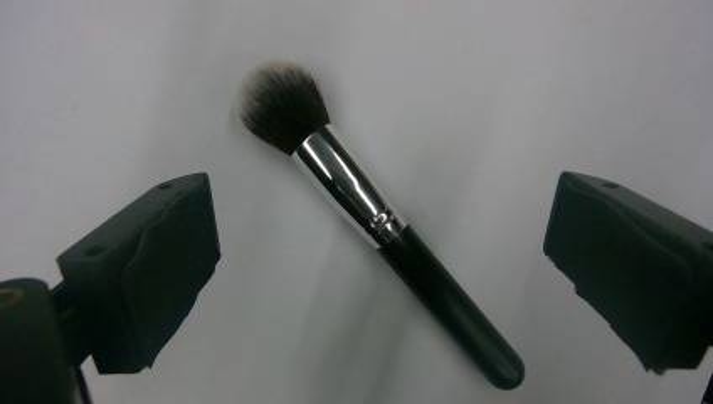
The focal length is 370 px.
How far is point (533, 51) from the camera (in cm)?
15.5
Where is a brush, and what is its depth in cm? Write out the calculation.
Position in the image: (283, 113)
Edge pixels: (252, 74), (490, 322)
Apparent span = sqrt((490 - 252)^2 + (322 - 74)^2) = 344 px
True span ≈ 13.8 cm
Depth = focal length * true span / apparent span = 370 * 13.8 / 344 = 14.8 cm
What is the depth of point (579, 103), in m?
0.155
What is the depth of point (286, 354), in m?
0.160
